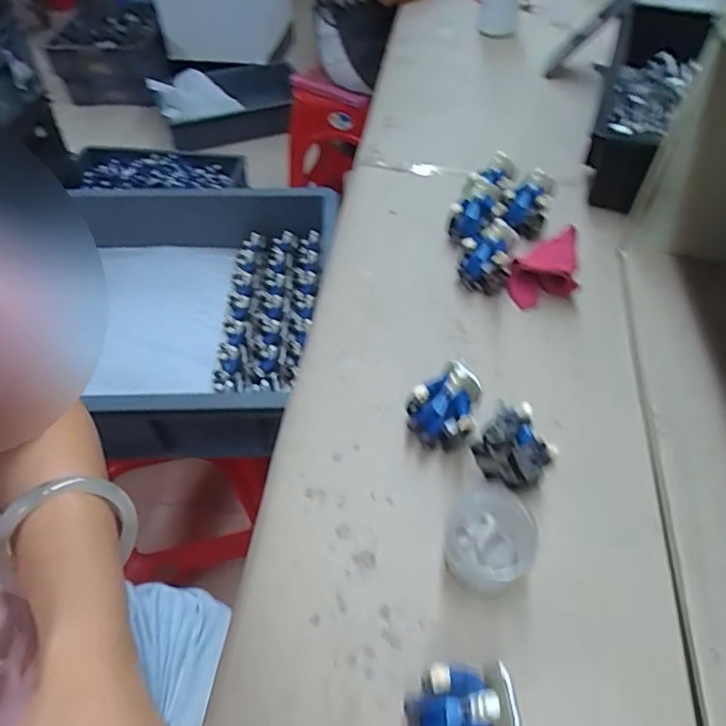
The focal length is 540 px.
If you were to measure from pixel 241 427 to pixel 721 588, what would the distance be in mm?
457

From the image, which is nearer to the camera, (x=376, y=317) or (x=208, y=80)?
(x=376, y=317)

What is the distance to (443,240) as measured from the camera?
574 millimetres

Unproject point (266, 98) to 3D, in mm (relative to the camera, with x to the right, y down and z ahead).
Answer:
(-422, -1160, 2356)

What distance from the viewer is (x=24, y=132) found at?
144.0cm

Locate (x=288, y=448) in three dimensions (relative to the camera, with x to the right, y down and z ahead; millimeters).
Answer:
(-56, 64, 403)

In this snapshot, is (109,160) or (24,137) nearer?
(24,137)

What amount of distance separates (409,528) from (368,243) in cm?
33.7

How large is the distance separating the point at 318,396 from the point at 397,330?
3.96 inches

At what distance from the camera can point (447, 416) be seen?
15.28 inches

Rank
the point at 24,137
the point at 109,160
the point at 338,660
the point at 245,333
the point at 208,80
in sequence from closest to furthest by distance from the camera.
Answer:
1. the point at 338,660
2. the point at 245,333
3. the point at 24,137
4. the point at 109,160
5. the point at 208,80

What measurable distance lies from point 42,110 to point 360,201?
1327 mm

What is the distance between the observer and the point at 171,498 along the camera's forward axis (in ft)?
4.18

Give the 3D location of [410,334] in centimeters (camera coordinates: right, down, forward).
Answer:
(4.2, -2.6, 47.9)

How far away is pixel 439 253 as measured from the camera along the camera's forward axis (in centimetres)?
56.3

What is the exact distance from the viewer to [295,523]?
0.36 m

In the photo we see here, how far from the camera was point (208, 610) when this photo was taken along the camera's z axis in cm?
47.4

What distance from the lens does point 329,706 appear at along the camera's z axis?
0.30 meters

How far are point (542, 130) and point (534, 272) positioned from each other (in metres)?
0.60

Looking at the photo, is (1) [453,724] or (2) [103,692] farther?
(1) [453,724]

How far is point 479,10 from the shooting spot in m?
1.11

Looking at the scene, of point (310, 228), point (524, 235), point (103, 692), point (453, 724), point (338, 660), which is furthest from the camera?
point (310, 228)

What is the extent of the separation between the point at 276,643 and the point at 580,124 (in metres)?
0.98
